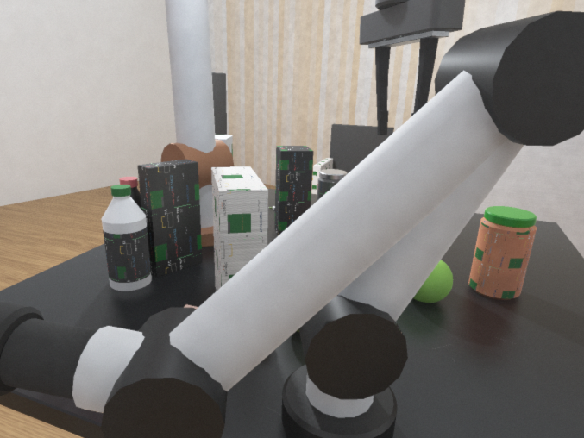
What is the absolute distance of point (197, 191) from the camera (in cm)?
75.3

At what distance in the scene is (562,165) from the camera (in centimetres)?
221.6

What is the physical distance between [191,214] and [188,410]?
494 millimetres

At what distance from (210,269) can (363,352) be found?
0.472 meters

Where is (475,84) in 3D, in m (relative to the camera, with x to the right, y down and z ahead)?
(0.136, -0.100, 0.315)

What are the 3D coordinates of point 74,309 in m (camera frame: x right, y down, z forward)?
(-0.332, 0.139, 0.620)

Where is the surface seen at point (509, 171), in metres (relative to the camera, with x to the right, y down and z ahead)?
(1.179, -0.258, 2.305)

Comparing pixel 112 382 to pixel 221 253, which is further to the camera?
pixel 221 253

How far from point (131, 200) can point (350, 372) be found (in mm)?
469

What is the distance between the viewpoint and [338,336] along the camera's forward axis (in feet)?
1.135

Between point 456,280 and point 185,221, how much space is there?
1.664 feet

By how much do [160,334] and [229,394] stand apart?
0.169 meters

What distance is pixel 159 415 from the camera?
29.5 cm

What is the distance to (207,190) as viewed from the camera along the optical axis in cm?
87.0

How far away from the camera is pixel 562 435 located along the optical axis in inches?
16.86

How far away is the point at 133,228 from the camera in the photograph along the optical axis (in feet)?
2.159

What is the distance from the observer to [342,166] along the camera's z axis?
2709 millimetres

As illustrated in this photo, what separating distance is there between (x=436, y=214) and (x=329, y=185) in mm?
700

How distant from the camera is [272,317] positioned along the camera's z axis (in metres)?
0.311
